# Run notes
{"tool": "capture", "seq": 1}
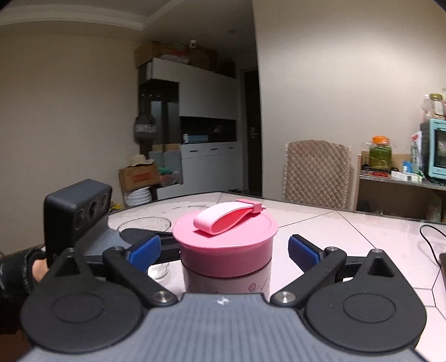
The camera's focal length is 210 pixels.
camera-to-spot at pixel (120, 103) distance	207 cm
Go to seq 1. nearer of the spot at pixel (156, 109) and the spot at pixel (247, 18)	the spot at pixel (247, 18)
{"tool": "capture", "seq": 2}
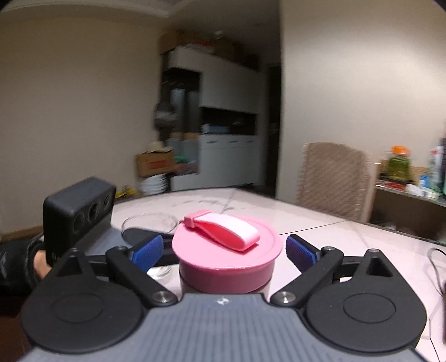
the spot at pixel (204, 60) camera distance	220 cm
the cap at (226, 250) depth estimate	15 cm
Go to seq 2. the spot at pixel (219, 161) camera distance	269 cm
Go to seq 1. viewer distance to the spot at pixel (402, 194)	86 cm
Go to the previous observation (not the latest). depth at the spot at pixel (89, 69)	166 cm
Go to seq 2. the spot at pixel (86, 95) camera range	166 cm
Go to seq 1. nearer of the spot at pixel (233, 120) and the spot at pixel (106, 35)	the spot at pixel (106, 35)
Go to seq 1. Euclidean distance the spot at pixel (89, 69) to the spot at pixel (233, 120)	226 cm
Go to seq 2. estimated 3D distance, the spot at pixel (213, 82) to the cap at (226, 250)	262 cm
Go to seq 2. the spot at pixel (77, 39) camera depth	135 cm
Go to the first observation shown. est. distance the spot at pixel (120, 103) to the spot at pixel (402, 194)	274 cm
